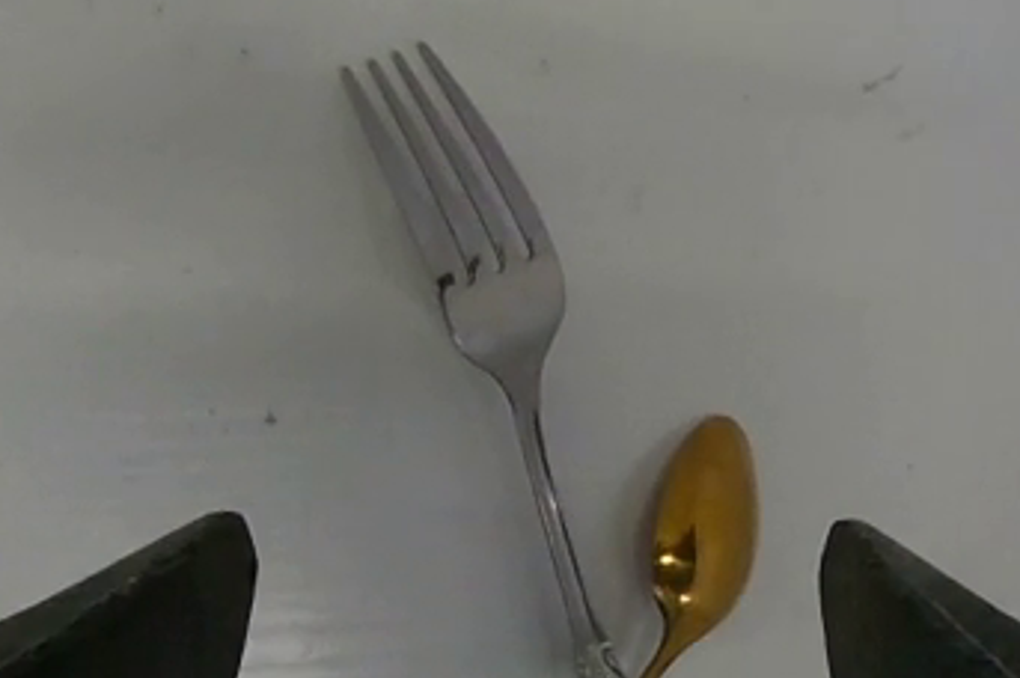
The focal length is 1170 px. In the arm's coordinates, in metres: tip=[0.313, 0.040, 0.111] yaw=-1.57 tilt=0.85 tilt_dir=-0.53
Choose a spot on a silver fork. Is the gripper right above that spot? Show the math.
Silver fork: at (468, 209)
Where the gripper would land: (298, 418)
Offset right in the picture ≈ 0.031 m
Offset up in the picture ≈ 0.041 m
Picture right, in the arm's axes = (cos(yaw), sin(yaw)) = (cos(-1.57), sin(-1.57)) = (0.001, -1.000)
Picture up, in the arm's axes = (-sin(yaw), cos(yaw)) = (1.000, 0.001)
Move = offset right × picture right + offset up × picture up = 0.031 × (0.001, -1.000) + 0.041 × (1.000, 0.001) = (0.041, -0.031) m
Goal = tip + move = (0.313, 0.040) + (0.041, -0.031) = (0.354, 0.009) m
Distance to move = √(0.041² + (-0.031)²) = 0.051 m
Lined up (within 0.02 m)? 0.051 ≥ 0.02, so no
